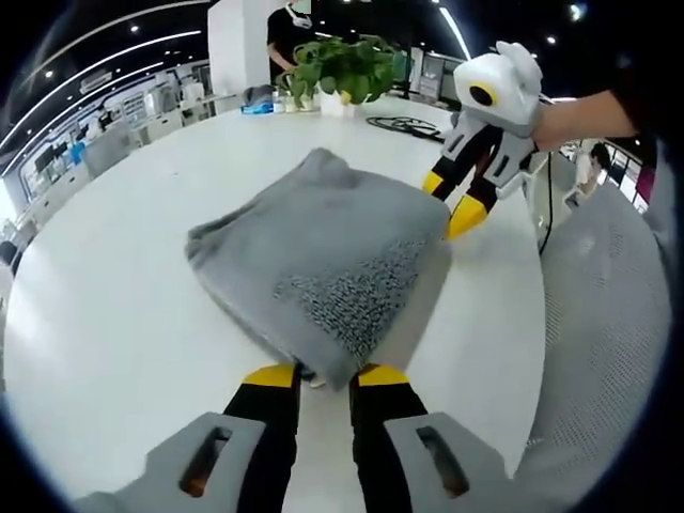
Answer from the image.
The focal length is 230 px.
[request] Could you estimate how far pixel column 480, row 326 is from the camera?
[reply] about 15.1 centimeters
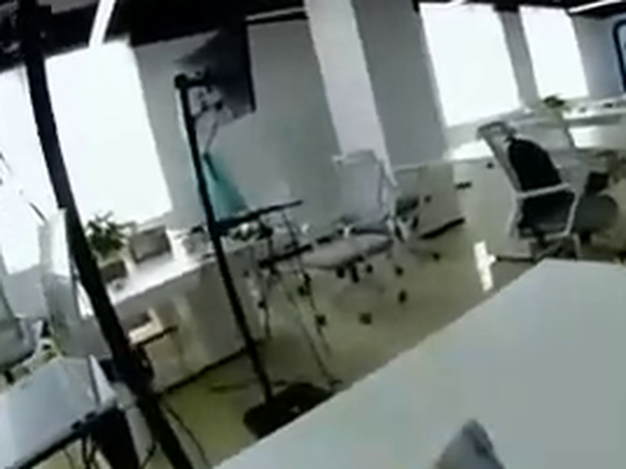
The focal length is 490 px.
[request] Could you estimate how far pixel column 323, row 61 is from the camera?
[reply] about 463.8 centimeters
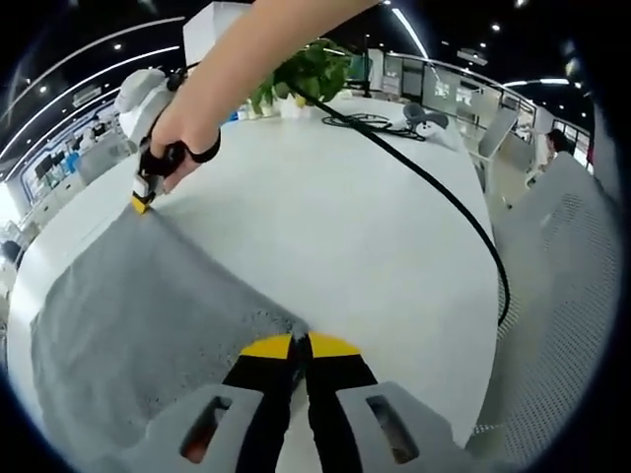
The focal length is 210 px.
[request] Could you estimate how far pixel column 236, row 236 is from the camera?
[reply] about 20.0 centimeters
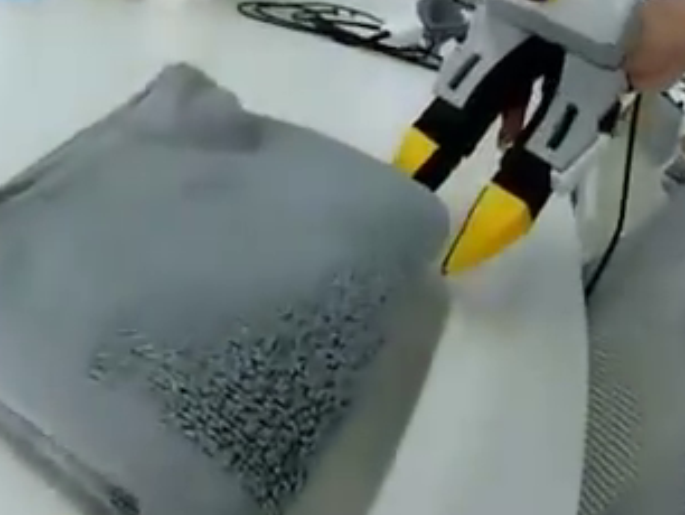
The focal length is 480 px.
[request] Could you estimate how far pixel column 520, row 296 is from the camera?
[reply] about 25.8 centimeters
